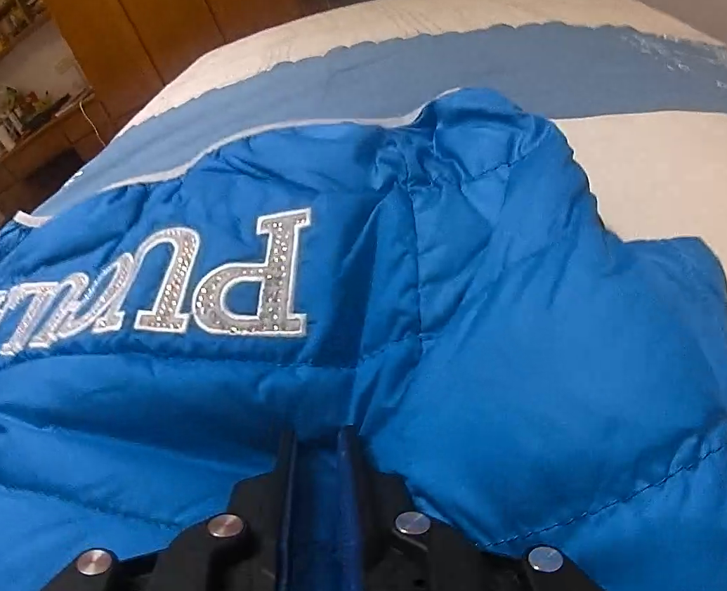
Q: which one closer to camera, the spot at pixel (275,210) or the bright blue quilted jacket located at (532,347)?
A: The closer one is the bright blue quilted jacket located at (532,347).
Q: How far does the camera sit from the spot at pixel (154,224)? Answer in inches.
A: 7.5 inches, roughly.
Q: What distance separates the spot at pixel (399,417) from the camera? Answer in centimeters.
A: Roughly 12.2 centimeters from the viewpoint.
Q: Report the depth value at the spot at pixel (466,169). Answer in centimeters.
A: Somewhere near 17.5 centimeters.
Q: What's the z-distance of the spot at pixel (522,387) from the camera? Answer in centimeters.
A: About 10.9 centimeters from the camera.
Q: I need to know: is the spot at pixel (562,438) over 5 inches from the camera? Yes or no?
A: no
